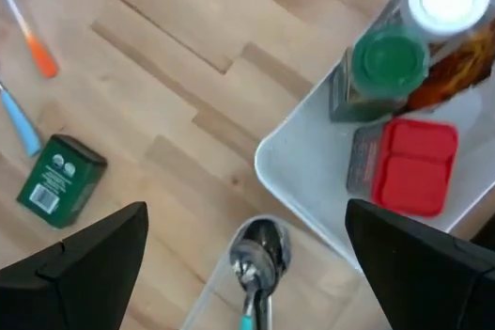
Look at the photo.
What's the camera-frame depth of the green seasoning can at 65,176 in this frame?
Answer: ~12.1 in
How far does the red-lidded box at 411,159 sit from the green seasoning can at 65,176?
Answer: ~12.0 in
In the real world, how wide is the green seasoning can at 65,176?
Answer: ~2.4 in
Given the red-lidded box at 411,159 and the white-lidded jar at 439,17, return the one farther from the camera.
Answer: the red-lidded box
